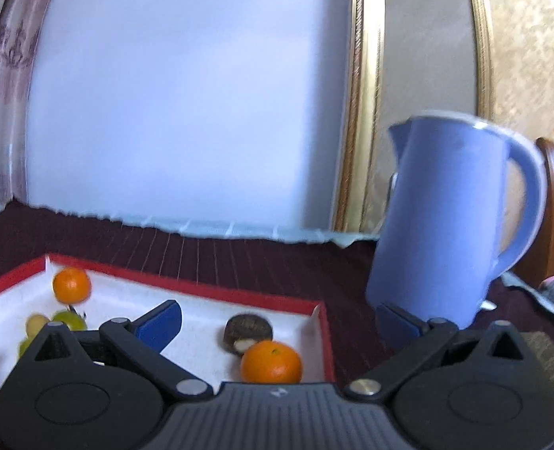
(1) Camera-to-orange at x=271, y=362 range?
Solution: 17.5 centimeters
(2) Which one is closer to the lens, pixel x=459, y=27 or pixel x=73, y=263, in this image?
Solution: Pixel x=73, y=263
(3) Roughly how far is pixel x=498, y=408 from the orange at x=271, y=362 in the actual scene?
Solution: 15.3 centimeters
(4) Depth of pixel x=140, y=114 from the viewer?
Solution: 79.8 centimeters
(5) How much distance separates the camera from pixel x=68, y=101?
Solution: 80.0 centimeters
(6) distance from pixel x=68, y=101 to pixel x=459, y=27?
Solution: 127.7 centimeters
